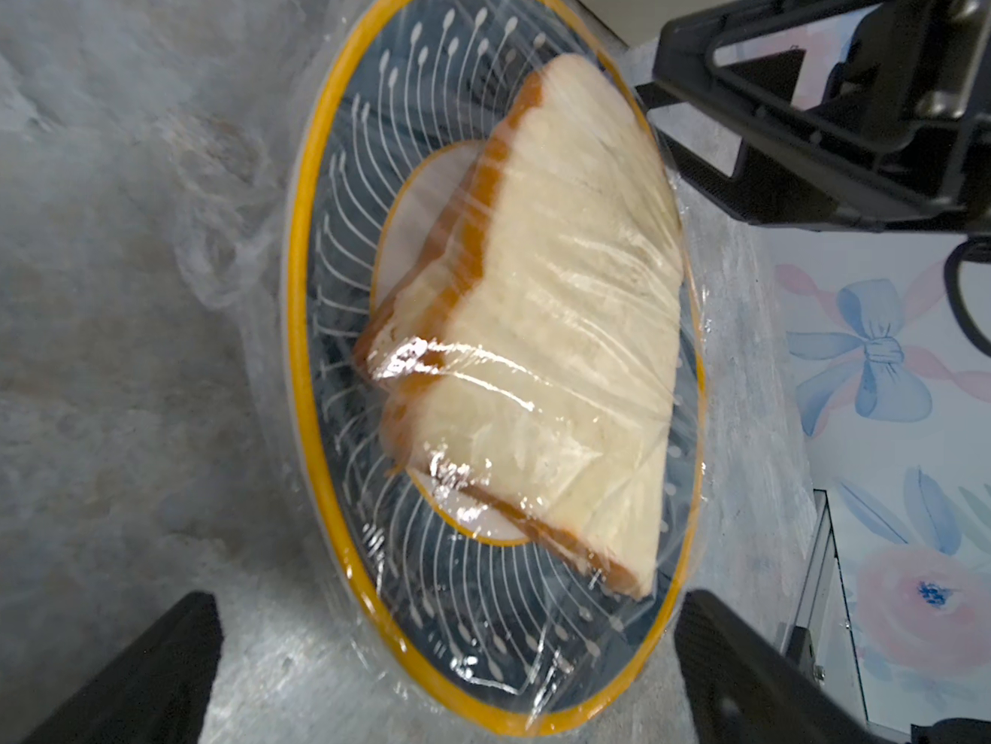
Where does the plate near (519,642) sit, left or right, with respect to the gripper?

right

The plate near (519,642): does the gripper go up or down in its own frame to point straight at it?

down

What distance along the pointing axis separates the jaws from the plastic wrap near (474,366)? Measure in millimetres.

37

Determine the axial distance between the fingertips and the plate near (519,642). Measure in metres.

0.023

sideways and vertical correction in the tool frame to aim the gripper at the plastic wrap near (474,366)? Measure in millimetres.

5 to the right, then 27 up

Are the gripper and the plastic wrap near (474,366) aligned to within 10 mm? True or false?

False

